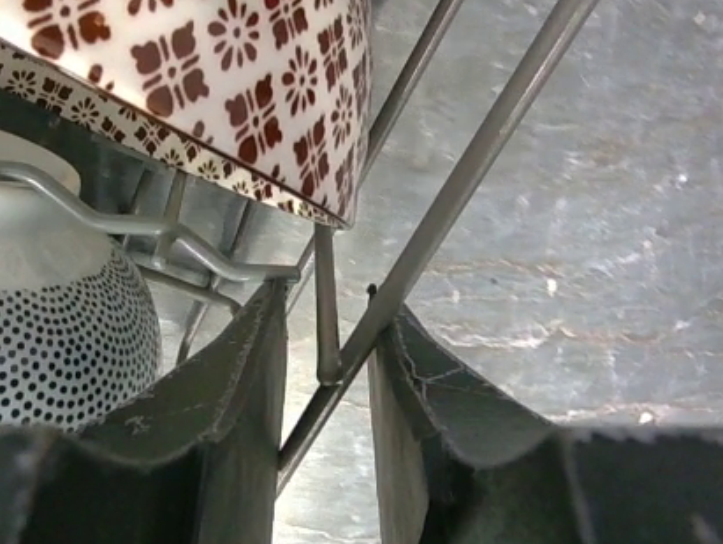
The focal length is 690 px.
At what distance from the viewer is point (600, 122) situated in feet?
0.66

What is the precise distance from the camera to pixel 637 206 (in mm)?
219

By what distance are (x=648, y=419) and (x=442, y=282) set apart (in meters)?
0.11

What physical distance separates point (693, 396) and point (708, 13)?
0.15 m

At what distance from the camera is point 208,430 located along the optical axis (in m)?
0.07

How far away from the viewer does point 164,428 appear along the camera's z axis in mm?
75

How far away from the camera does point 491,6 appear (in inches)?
7.09

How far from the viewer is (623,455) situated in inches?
1.36

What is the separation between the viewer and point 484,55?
0.614 feet

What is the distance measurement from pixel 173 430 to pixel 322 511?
226mm

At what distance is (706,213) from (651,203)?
0.02 m

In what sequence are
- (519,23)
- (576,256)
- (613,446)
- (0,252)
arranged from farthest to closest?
(576,256) > (519,23) > (0,252) > (613,446)

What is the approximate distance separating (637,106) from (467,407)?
0.15 m

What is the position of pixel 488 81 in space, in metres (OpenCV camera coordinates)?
(0.035, -0.053, 0.191)

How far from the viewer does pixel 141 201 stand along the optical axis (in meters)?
0.20

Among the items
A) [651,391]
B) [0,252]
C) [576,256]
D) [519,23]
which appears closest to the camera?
[0,252]

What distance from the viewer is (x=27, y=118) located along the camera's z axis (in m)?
0.18

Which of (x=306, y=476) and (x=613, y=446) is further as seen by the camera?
(x=306, y=476)

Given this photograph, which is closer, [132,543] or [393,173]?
[132,543]

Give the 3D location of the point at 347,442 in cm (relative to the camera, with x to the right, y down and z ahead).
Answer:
(-0.6, 6.4, 26.5)

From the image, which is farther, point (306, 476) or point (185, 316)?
point (306, 476)

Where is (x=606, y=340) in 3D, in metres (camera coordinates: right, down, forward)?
(0.086, 0.024, 0.248)

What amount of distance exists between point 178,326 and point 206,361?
0.434ft
